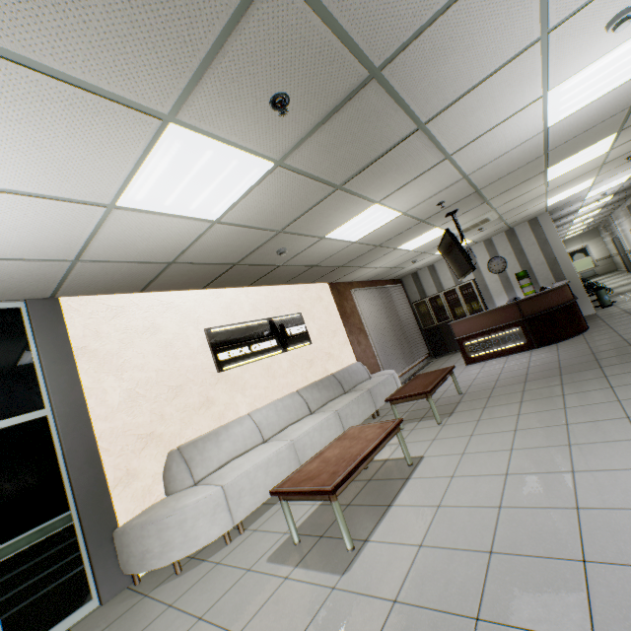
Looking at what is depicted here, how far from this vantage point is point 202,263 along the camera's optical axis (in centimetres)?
432

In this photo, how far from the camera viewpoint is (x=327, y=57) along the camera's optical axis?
1.94m

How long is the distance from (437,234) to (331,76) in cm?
599

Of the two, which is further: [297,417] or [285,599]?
[297,417]

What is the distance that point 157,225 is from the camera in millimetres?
3031

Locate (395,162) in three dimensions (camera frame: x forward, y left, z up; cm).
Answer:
(346, -88, 168)

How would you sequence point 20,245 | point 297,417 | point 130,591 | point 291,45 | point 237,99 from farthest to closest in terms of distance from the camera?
point 297,417
point 130,591
point 20,245
point 237,99
point 291,45

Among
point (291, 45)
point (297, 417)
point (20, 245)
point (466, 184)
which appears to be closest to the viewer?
point (291, 45)

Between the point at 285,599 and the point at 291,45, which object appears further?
the point at 285,599

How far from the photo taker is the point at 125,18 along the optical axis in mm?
1398

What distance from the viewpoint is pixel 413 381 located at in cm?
591

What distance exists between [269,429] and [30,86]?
15.1ft

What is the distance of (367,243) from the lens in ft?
20.0

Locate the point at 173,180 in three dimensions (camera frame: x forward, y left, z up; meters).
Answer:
(2.51, 1.13, 1.07)

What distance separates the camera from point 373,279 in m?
10.4

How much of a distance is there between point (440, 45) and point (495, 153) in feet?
8.32

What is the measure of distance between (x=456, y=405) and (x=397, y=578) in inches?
145

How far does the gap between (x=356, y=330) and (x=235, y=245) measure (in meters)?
5.25

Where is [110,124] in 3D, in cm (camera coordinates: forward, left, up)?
(186, 121, 113)

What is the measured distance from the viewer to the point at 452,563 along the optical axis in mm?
2113

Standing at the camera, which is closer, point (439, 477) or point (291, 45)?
point (291, 45)

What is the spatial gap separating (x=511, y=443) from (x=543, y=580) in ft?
6.11

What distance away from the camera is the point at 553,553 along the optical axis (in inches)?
75.3
